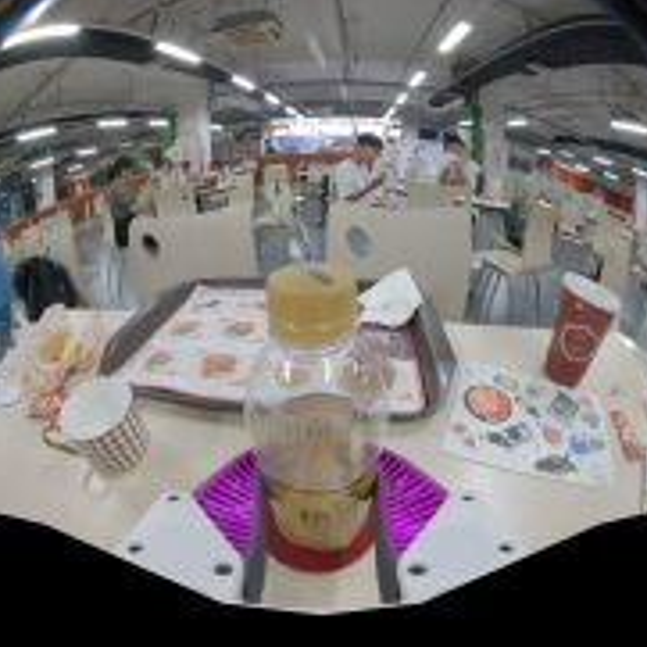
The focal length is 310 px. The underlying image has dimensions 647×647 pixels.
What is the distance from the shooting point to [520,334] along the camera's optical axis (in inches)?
15.94

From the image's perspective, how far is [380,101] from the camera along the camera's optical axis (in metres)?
5.923

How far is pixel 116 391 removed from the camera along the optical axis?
0.762 feet

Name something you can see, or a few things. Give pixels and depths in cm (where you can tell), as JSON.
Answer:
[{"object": "white cup", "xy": [101, 427]}, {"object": "tray", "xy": [226, 355], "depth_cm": 35.9}, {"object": "red paper cup", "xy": [577, 334], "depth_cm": 26.7}, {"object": "clear water bottle", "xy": [316, 416]}]

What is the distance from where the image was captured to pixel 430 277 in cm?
66.8

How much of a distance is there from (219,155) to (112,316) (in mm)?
7365

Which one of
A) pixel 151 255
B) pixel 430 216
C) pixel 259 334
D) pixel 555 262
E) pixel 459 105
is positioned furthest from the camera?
pixel 459 105

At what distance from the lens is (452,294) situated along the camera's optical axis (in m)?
0.680

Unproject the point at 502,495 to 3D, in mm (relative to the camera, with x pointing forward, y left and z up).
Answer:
(196, -147, -140)

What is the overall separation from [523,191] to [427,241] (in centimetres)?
640.8

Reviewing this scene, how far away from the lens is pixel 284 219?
2521 mm

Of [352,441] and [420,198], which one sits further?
[420,198]

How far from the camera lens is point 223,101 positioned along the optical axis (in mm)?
5648

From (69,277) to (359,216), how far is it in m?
1.087

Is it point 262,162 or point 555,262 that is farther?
point 262,162

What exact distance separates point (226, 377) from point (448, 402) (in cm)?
23.7

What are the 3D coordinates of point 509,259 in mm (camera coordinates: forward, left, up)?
(1704, -1181, 416)

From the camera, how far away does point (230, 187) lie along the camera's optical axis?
8.140 feet
